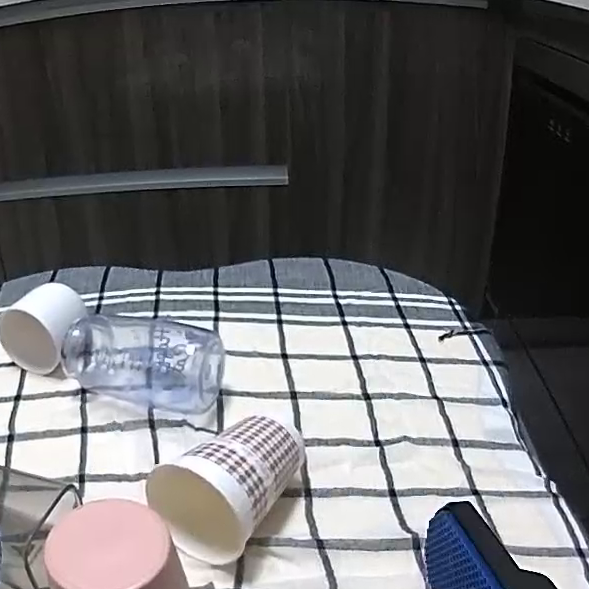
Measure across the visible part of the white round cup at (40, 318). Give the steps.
True size ~ 8.5 cm
Edge pixels: (16, 363), (60, 283)
Apparent size = sqrt((60 - 16)**2 + (363 - 283)**2) = 91 px
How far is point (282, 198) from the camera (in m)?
1.132
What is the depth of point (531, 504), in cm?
38.4
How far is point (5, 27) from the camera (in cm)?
95.7
